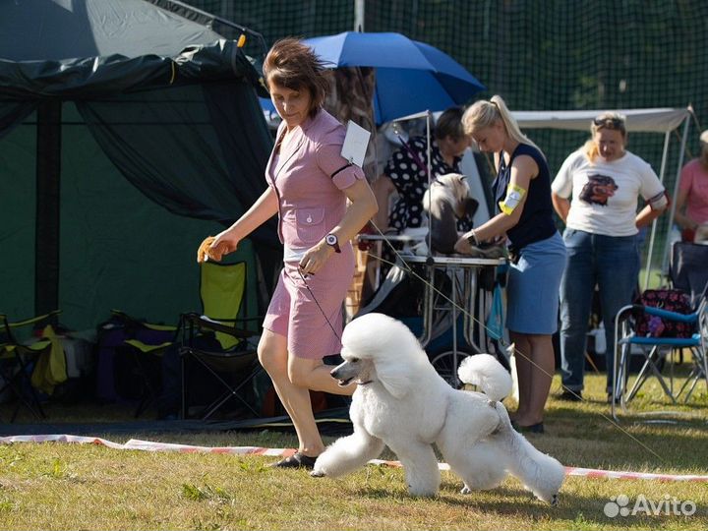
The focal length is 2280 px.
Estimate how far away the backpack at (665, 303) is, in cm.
1238.3
